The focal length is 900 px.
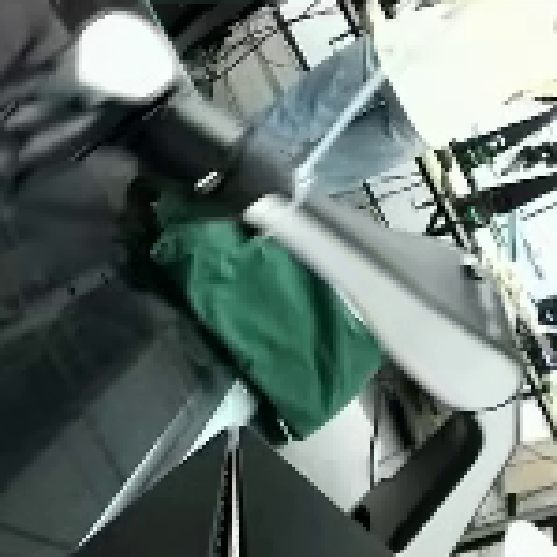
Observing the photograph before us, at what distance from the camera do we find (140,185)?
961 millimetres

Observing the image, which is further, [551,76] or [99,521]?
[551,76]

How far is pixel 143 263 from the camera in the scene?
901mm

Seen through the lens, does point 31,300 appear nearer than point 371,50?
Yes

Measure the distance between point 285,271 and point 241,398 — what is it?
0.522 ft

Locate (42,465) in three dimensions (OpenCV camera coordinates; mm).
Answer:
(-171, 136, 641)

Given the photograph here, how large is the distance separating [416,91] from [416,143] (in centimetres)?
13.7

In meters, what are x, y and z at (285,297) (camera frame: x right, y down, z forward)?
(0.008, 0.022, 1.029)

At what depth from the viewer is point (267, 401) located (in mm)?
1027

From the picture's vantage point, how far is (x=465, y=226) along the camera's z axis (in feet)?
8.749

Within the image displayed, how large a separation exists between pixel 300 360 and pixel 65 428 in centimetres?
40.0

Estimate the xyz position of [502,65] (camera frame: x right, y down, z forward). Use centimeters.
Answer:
(56.1, -53.4, 231.6)

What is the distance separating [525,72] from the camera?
2.313 m

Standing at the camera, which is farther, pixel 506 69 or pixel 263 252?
pixel 506 69

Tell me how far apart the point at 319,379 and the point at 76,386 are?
395mm

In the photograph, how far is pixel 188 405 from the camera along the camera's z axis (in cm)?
86.9

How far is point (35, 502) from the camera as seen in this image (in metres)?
0.618

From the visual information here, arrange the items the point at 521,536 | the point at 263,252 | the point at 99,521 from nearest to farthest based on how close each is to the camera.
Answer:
the point at 99,521
the point at 263,252
the point at 521,536

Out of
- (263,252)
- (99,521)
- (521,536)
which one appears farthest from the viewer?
(521,536)

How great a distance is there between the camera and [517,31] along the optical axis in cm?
229.0

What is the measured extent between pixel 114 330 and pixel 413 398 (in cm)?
348.7

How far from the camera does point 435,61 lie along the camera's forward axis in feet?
7.698

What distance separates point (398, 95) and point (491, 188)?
1.465 feet
